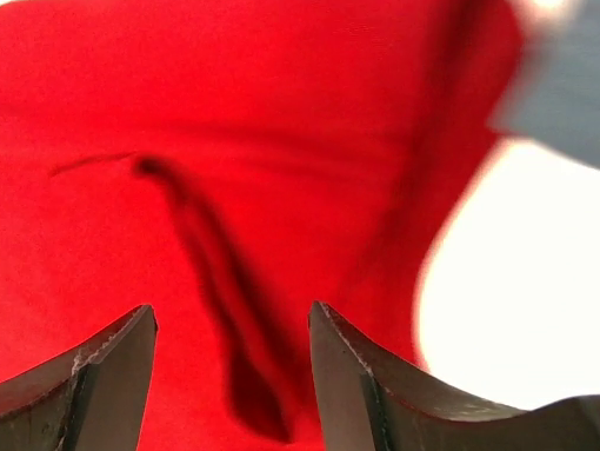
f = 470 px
Question: If this photo were printed as a transparency, would the grey cloth located at x=571, y=106 appear on the right or left when viewed face-up?
Answer: right

Question: Which image direction, left or right, takes a centred tool away from the grey cloth located at x=571, y=106?
Answer: left

